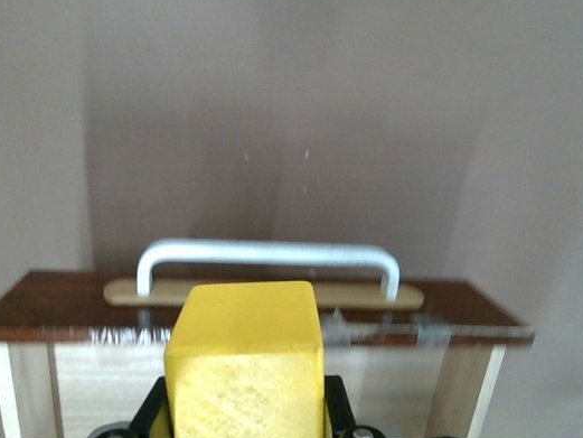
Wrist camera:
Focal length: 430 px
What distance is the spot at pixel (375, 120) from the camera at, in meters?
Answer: 0.394 m.
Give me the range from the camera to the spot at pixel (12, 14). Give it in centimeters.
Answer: 32.2 cm.
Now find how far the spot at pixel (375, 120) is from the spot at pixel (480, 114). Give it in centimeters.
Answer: 10.1 cm.
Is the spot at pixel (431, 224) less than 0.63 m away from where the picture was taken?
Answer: Yes.
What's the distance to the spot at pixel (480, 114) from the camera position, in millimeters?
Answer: 408 mm.
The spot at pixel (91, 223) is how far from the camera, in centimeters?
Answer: 38.3 cm.
